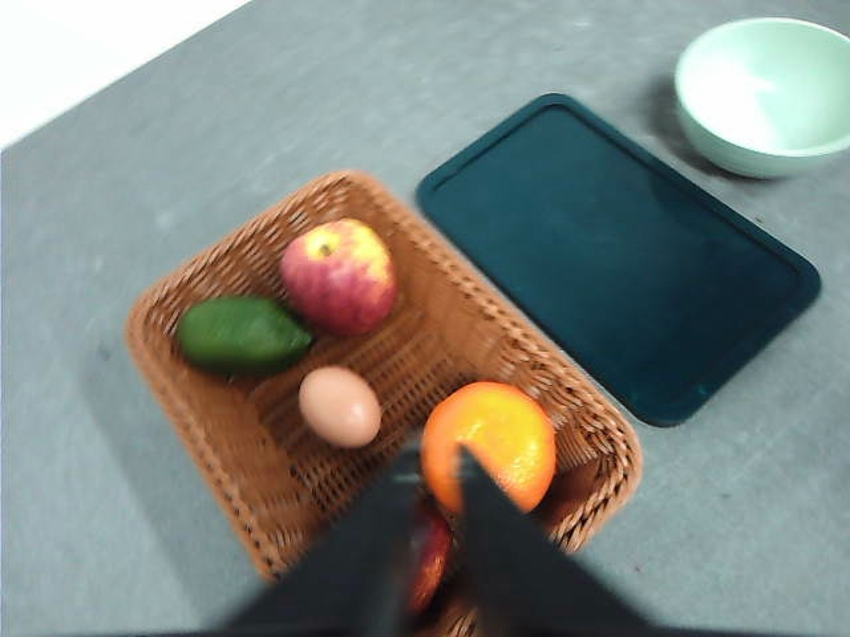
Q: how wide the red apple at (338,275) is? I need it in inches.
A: I'd put it at 2.7 in.
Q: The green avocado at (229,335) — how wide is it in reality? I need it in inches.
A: I'd put it at 2.0 in.
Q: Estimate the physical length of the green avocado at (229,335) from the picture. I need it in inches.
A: Estimated 3.3 in.
